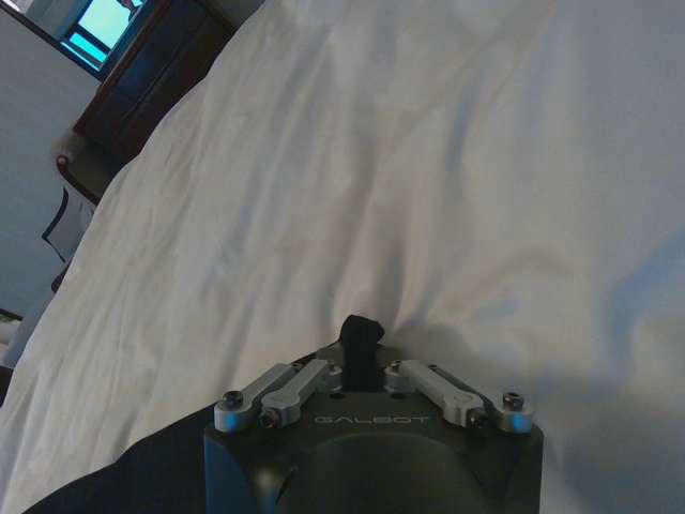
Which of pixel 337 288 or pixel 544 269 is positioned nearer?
pixel 544 269

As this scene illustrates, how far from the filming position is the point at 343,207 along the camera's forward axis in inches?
12.21

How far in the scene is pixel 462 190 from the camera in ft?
0.735

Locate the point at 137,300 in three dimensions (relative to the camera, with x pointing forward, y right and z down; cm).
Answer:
(49.6, -23.8, 4.8)

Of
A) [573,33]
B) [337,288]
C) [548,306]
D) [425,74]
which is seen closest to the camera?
[548,306]

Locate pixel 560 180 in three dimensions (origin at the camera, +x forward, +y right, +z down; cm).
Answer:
(17.7, 9.4, -3.4)

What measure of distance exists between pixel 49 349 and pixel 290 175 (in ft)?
1.930

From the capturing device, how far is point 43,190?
3239 mm

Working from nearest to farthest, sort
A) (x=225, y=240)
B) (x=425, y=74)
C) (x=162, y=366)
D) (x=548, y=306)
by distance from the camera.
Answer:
(x=548, y=306)
(x=425, y=74)
(x=162, y=366)
(x=225, y=240)

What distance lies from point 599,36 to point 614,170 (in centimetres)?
7.3

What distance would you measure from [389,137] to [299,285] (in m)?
0.128

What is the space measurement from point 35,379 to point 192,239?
0.416 metres

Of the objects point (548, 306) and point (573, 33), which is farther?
point (573, 33)

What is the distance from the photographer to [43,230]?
134.45 inches

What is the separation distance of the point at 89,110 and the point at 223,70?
6.844 feet

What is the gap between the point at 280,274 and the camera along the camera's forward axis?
32.1 cm

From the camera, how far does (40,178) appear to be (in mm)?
3182

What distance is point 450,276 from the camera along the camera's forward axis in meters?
0.207

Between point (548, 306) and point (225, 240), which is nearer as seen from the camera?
point (548, 306)

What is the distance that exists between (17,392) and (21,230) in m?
3.416

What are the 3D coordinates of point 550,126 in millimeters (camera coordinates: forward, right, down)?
(190, 97, -61)

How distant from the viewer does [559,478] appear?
136mm

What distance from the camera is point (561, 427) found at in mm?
141
